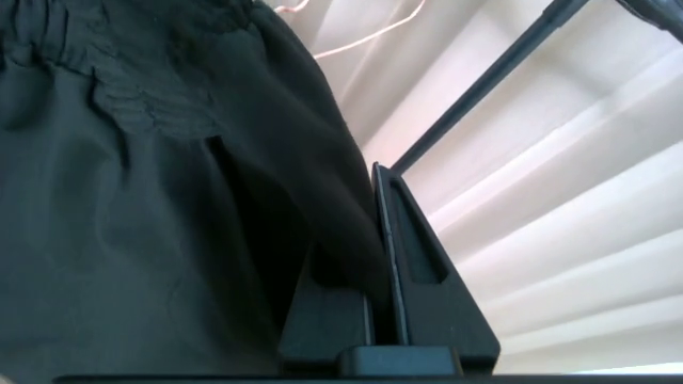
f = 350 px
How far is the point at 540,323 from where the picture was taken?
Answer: About 1001 mm
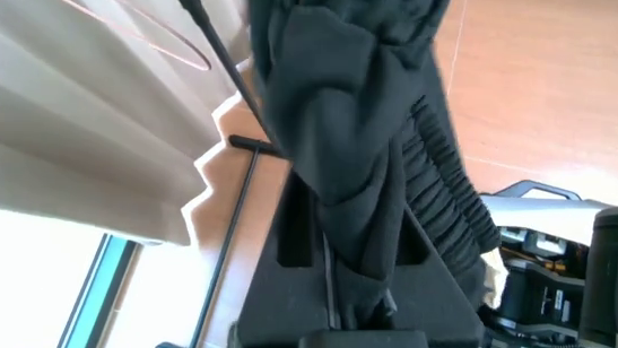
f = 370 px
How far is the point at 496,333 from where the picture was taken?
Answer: About 904 mm
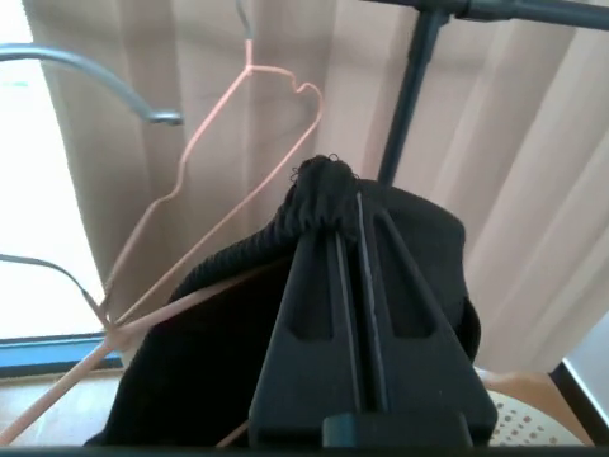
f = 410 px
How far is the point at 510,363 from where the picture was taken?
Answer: About 1370 mm
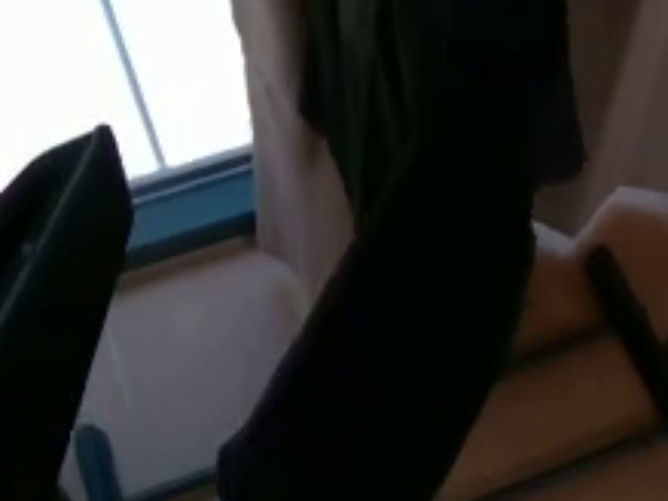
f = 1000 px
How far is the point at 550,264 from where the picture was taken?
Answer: About 1453 mm
